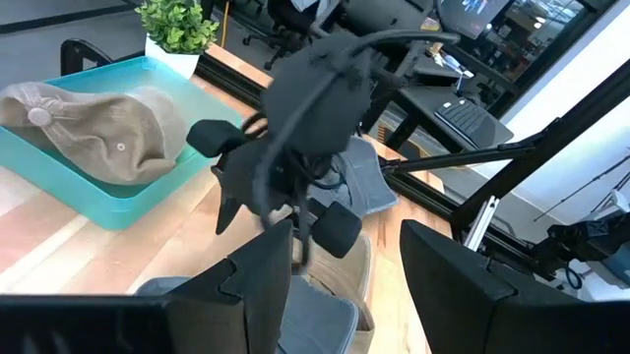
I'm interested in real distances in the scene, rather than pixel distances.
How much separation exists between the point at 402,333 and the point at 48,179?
0.480 meters

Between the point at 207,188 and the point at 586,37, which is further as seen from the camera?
the point at 586,37

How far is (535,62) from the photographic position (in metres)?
3.085

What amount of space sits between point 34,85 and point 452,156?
67.2 cm

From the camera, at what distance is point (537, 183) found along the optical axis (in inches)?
135.96

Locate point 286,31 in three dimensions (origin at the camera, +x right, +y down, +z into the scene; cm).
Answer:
(-33.6, -162.3, 345.1)

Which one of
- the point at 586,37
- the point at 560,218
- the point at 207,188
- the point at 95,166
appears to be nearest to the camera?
the point at 95,166

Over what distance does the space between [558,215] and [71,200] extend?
4.351m

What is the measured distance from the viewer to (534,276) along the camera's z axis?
78.1 centimetres

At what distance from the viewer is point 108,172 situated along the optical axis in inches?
13.32

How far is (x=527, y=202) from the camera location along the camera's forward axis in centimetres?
357.8

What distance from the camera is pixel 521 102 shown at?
3221 millimetres

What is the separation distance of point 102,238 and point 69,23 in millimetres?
2429

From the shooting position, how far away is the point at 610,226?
2.145ft

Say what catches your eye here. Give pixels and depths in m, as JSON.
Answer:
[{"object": "tan cap", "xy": [89, 133], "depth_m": 0.329}]

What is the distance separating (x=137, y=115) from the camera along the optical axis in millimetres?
354

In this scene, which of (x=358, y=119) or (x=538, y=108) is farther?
(x=538, y=108)

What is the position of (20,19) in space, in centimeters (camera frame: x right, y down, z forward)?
(-173.5, -94.6, 184.8)
